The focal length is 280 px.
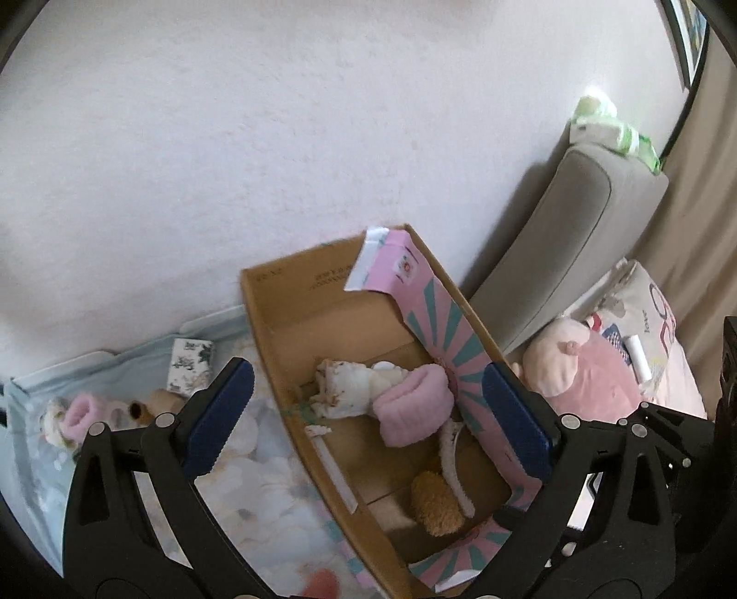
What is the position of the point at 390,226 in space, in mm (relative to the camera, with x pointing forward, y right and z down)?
(301, 23, -58)

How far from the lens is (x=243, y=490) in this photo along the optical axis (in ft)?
0.670

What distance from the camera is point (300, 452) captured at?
6.28 inches

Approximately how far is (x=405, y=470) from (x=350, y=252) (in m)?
0.233

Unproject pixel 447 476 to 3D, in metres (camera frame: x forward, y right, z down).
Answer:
(0.221, 0.077, 0.192)

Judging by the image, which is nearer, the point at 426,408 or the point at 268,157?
the point at 268,157

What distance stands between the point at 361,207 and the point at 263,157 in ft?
0.361

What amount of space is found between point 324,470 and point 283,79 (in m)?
0.254

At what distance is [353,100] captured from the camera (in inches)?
6.71

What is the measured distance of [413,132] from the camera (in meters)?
0.215

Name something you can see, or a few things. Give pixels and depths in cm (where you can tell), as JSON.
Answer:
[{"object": "tan cylinder", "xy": [154, 406], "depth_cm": 20.8}, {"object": "printed pillow", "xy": [645, 314]}, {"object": "flowered bedcover", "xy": [258, 466], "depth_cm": 22.3}, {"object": "grey cushion", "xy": [576, 240], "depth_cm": 29.4}, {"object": "pink-cuffed slipper", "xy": [76, 417]}, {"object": "fuzzy brown toy", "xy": [435, 505], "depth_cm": 18.6}]

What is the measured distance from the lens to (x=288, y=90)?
145 mm

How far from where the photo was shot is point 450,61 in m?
0.167

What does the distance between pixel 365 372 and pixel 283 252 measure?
13.8 centimetres

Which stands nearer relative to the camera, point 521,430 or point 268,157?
point 521,430

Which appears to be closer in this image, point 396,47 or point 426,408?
point 396,47

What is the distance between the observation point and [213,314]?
0.276 m

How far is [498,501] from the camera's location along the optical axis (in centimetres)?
21.7
